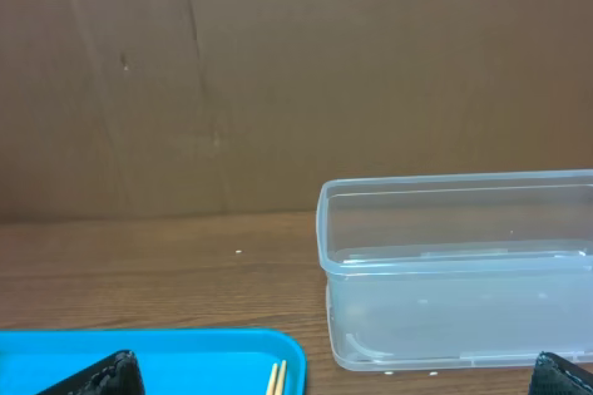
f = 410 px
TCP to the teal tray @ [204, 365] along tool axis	19.2 centimeters
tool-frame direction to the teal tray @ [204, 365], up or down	down
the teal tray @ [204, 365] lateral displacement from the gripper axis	11.1 centimeters to the left
